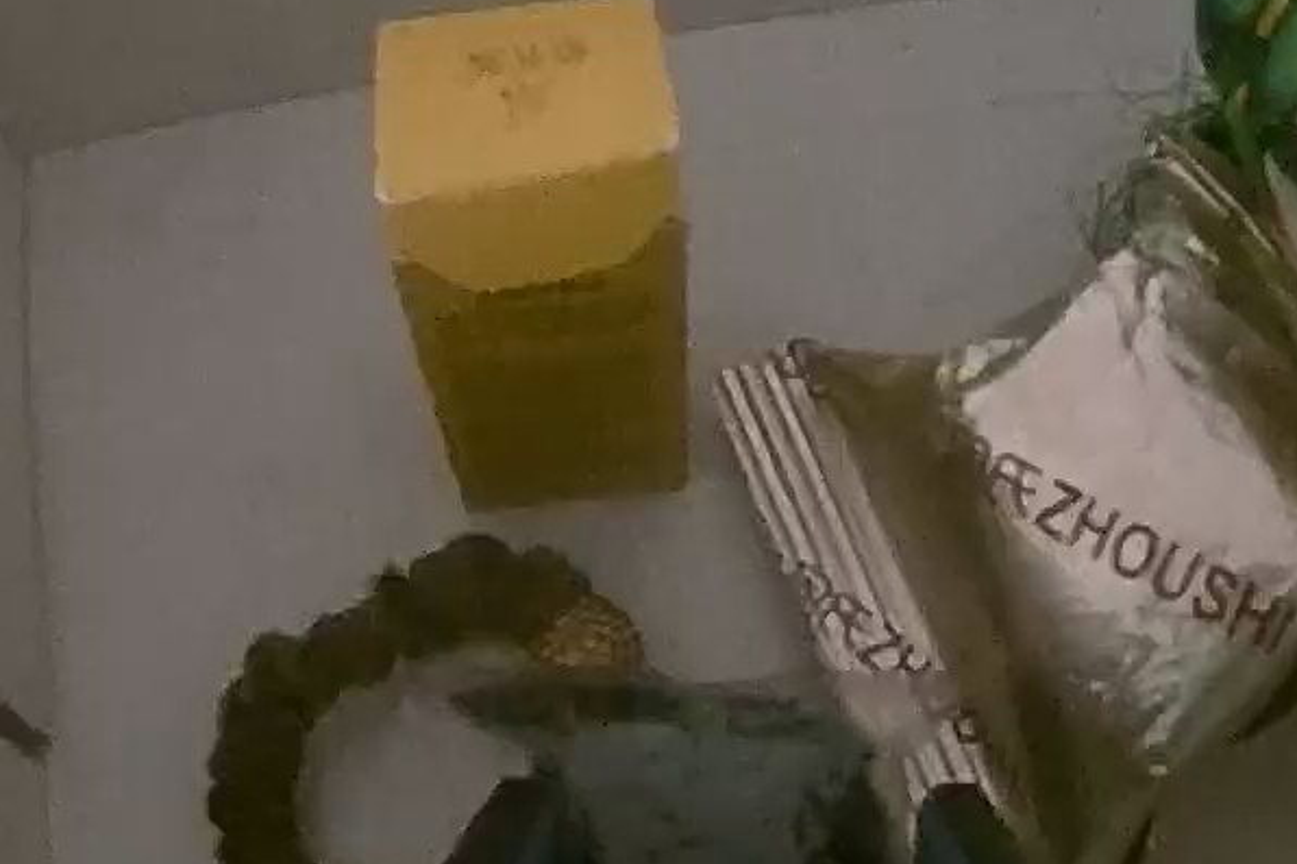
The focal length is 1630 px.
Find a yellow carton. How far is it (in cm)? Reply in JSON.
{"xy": [523, 129], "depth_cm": 14.9}
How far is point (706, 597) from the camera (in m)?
0.20
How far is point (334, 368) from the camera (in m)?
0.22
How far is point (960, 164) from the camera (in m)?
0.23
